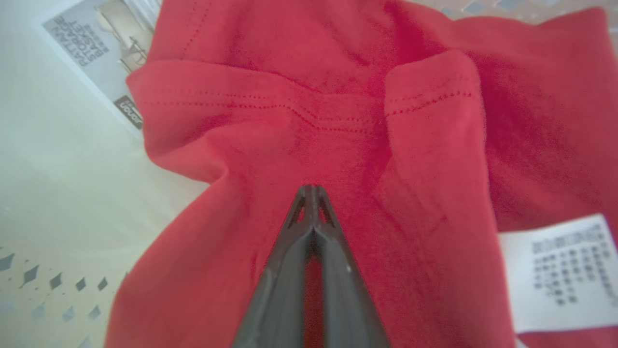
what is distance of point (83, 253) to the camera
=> Approximately 14.1 cm.
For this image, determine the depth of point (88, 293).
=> Approximately 13.5 cm.
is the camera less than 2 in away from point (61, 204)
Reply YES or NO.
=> NO.
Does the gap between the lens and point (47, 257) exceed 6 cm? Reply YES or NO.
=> YES.
